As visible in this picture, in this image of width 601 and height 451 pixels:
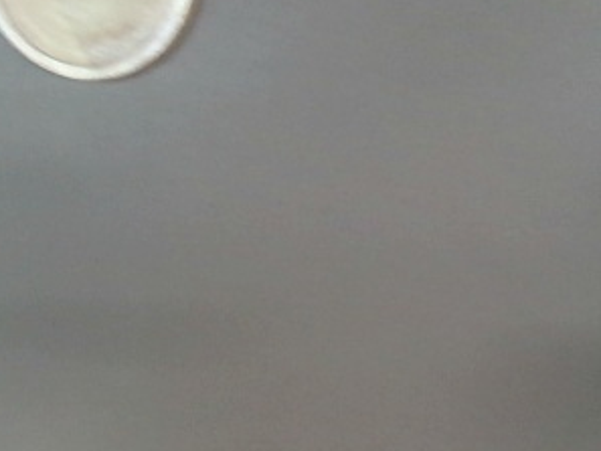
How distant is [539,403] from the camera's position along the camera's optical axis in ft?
1.64

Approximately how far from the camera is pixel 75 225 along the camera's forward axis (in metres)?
0.54

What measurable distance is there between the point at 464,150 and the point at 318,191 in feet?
0.31

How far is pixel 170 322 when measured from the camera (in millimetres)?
537

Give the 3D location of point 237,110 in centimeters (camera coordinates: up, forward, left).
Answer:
(7.1, 50.6, 3.9)

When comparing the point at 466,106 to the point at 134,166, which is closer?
the point at 466,106

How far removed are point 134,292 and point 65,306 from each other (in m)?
0.05

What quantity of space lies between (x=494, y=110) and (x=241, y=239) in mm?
179

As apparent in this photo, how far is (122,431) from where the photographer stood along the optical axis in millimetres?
557

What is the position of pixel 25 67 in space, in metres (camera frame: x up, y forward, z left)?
(0.099, 0.525, 0.175)

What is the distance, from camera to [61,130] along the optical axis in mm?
528

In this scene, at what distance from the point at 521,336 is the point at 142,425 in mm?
271

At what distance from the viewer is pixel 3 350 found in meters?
0.56

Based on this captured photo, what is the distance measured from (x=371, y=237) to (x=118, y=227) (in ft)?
0.55

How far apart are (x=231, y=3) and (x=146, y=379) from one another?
0.26m

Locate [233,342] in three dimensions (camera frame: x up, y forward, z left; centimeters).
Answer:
(-8.0, 53.1, 4.5)

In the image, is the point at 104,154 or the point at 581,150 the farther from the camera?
the point at 104,154

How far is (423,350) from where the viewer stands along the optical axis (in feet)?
1.67

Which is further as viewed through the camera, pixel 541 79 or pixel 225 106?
pixel 225 106

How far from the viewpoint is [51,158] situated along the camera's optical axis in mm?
532

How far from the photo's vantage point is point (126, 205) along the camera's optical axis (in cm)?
52.8
